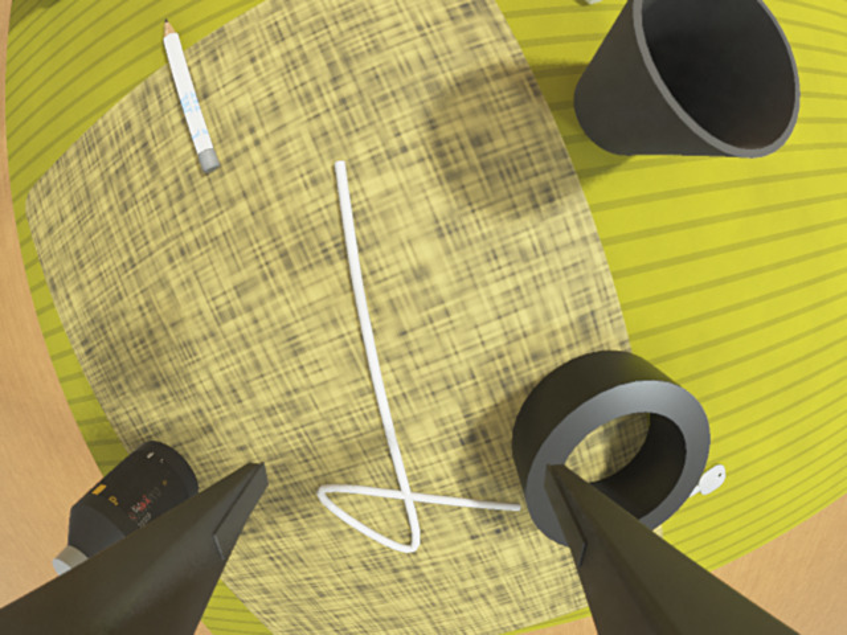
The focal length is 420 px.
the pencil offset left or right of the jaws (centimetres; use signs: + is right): -12.5
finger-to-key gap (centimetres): 25.2
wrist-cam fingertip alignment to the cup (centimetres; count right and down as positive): 13.8, -16.7
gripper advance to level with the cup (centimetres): 4.3
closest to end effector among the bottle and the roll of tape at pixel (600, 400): roll of tape
